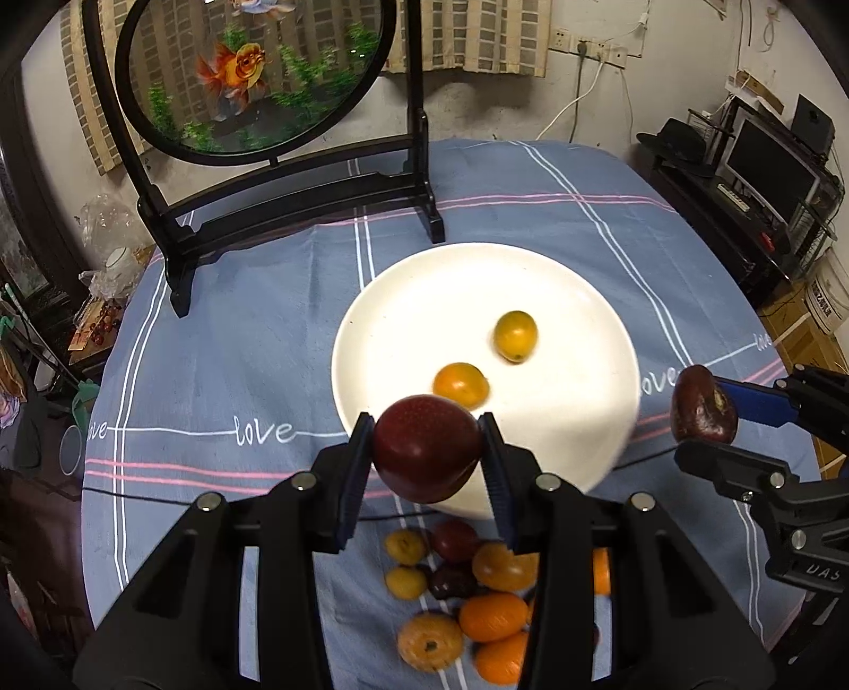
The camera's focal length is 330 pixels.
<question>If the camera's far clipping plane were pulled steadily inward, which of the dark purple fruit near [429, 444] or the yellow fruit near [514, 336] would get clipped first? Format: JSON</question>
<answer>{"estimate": "the yellow fruit"}</answer>
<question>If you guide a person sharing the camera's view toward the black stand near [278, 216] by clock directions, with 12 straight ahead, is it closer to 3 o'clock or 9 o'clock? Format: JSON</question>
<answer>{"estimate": "9 o'clock"}</answer>
